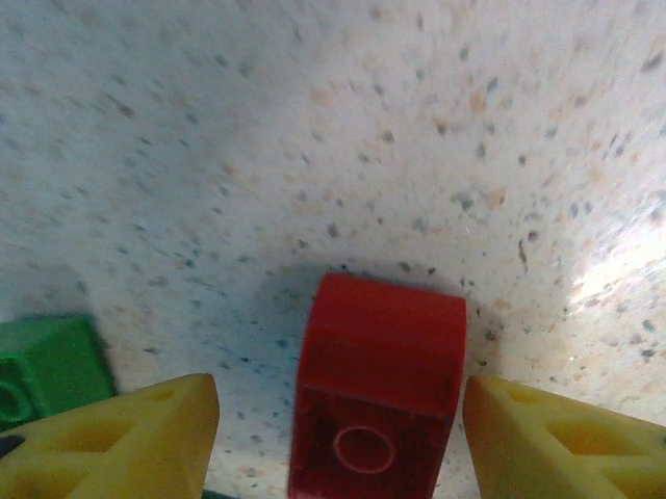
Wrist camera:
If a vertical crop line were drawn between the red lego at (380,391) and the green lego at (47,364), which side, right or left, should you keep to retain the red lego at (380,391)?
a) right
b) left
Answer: a
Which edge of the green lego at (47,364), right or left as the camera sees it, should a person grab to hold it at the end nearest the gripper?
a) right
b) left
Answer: a
